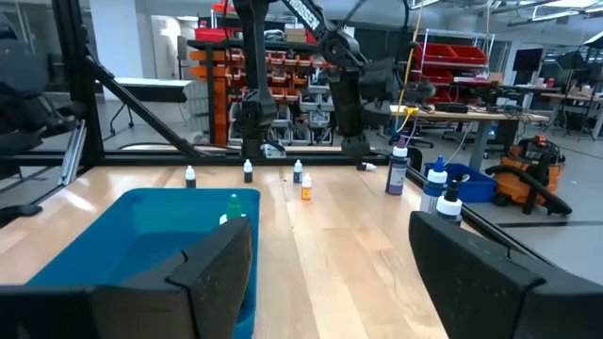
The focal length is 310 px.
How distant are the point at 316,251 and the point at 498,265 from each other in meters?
0.369

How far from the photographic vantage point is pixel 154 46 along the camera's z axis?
13.328ft

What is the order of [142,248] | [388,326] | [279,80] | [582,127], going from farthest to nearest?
[582,127] > [279,80] > [142,248] > [388,326]

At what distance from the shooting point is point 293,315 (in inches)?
12.23

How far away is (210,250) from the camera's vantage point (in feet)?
0.242

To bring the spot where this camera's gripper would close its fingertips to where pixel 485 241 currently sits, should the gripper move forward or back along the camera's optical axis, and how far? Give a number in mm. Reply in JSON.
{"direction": "back", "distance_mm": 31}

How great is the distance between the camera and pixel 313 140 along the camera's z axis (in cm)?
237.5

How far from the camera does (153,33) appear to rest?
13.142 ft

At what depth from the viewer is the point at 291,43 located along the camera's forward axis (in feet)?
7.203

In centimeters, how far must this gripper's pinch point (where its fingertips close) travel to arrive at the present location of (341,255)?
32.4

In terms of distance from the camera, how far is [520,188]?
2.584 m

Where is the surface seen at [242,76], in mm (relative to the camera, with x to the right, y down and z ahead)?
(-445, -702, 2259)

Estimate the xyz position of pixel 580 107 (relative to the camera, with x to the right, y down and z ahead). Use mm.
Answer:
(4210, -959, 4561)

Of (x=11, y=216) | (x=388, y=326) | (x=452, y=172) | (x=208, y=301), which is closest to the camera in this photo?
(x=208, y=301)

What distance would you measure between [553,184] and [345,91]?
2.854 metres

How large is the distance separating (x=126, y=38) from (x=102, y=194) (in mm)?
4315

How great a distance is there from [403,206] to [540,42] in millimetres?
5396

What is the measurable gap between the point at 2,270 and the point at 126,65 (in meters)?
4.516

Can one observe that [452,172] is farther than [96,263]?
Yes

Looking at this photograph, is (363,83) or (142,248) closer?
(142,248)

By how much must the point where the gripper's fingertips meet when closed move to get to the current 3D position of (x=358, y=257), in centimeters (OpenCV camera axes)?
(6.6, 9.9, 30.6)

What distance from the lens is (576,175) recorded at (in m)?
3.634

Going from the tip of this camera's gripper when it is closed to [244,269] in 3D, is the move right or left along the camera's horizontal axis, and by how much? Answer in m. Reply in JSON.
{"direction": "left", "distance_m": 0.028}

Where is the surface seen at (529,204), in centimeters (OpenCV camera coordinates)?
(192.9, 28.6, 256.8)

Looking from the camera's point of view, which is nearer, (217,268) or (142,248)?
(217,268)

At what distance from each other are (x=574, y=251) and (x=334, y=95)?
2.399 metres

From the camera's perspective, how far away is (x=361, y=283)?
0.363 meters
